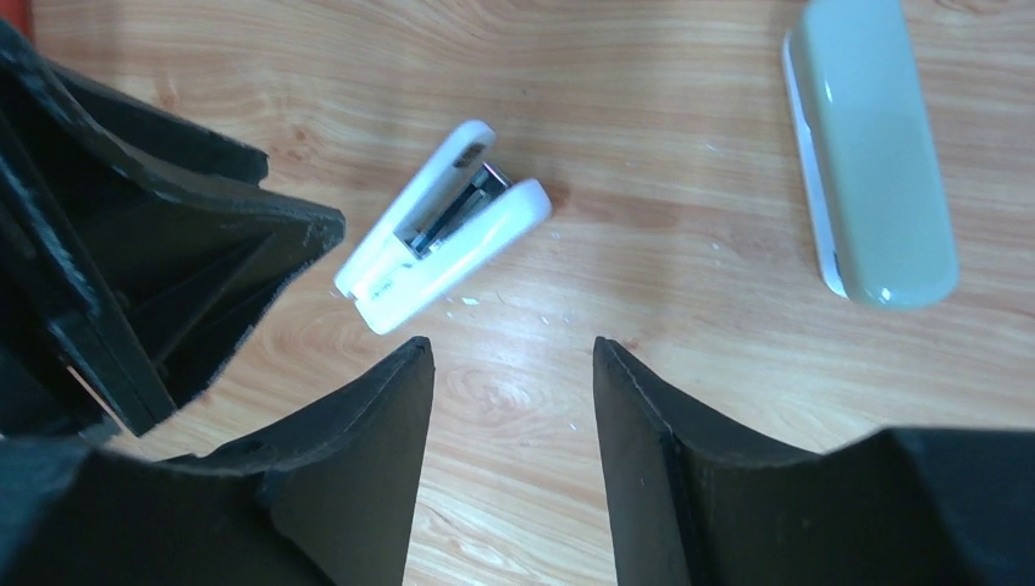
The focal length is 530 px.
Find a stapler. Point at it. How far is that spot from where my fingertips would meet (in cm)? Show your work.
Where the fingertips would meet: pixel (491, 353), depth ≈ 14.9 cm
Stapler: pixel (461, 213), depth ≈ 22.9 cm
Forward = object depth − fingertip depth = 22.9 − 14.9 = 8.0 cm
Right of the fingertips ≈ -1.6 cm
Down from the fingertips ≈ -5.2 cm
Straight-line distance = √(forward² + right² + down²) = √(8.0² + (-1.6)² + (-5.2)²) = 9.7 cm
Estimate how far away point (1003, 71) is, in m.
0.18
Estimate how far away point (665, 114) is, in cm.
21.7
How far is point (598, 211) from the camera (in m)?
0.23
